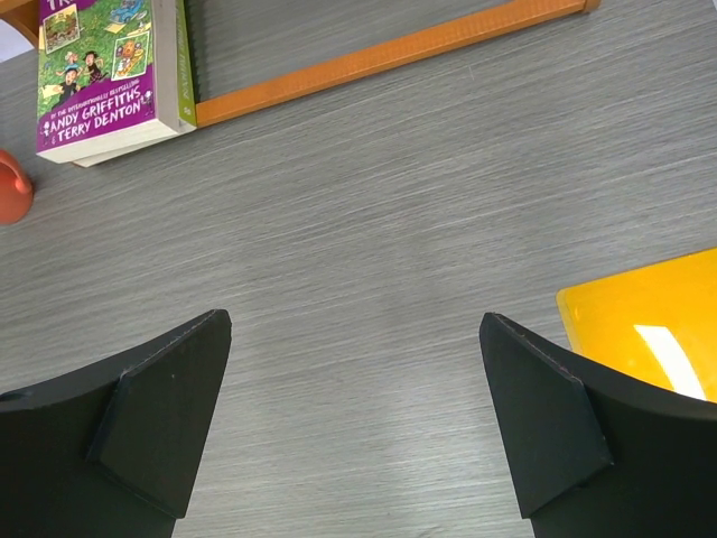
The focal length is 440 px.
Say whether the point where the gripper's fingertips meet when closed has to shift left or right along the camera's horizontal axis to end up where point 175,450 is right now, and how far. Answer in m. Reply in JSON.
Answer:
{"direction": "left", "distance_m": 0.043}

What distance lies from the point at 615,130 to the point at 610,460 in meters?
0.319

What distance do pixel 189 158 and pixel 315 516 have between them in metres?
0.336

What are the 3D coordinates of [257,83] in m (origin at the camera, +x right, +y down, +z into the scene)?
(-0.096, -0.172, 0.407)

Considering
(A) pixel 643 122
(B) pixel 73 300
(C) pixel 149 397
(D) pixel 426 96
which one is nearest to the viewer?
(C) pixel 149 397

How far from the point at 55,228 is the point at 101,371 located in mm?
457

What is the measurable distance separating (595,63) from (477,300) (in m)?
0.203

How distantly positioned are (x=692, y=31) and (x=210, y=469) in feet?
1.670

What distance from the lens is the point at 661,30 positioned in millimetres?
323

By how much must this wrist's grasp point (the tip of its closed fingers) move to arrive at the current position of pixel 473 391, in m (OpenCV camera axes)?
(0.087, 0.073, 0.175)

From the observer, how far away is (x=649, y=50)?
1.060ft

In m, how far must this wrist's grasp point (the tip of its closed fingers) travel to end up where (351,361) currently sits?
0.210

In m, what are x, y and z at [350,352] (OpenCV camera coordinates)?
(-0.008, 0.067, 0.353)

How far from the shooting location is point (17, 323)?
0.452m

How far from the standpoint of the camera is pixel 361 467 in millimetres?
339

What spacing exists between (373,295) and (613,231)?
183 mm

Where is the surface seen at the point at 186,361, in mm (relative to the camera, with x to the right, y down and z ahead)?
(-45, 24, 113)

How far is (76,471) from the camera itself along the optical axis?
0.232 ft

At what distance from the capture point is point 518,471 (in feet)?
0.378

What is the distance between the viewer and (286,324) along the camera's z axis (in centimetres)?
37.1

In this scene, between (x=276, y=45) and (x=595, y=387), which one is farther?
(x=276, y=45)

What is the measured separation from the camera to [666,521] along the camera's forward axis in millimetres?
64

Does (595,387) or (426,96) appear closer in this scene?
(595,387)

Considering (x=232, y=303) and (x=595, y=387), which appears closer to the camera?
(x=595, y=387)

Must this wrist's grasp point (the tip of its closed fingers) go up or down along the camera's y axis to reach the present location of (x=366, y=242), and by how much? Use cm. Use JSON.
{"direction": "up", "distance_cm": 3.9}

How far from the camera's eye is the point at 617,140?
12.62 inches

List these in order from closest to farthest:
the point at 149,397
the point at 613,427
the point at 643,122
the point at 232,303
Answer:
the point at 613,427 → the point at 149,397 → the point at 643,122 → the point at 232,303
